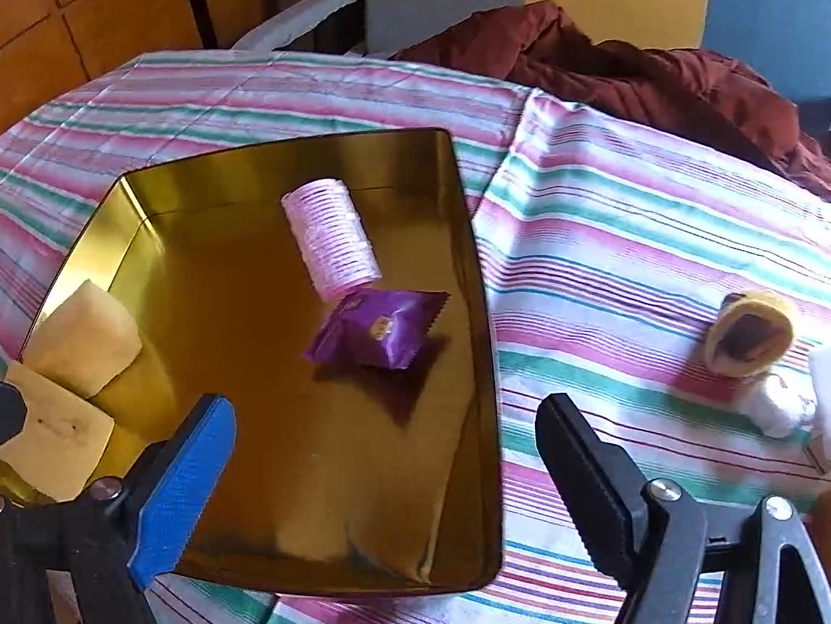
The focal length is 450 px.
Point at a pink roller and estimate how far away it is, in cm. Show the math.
Position in the image: (319, 209)
Edge pixels: (308, 182), (352, 289)
Apparent size = √((352 − 308)² + (289 − 182)²) = 116 px
True size ≈ 6.6 cm
Depth = focal length × true size ÷ apparent size = 450 × 6.6 ÷ 116 = 25.6 cm
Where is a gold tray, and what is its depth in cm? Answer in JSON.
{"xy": [363, 481], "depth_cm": 20.5}
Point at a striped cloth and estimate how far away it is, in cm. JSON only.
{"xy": [617, 233], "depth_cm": 29.4}
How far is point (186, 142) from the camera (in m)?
0.443
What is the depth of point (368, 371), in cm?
24.5
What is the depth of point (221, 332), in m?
0.272
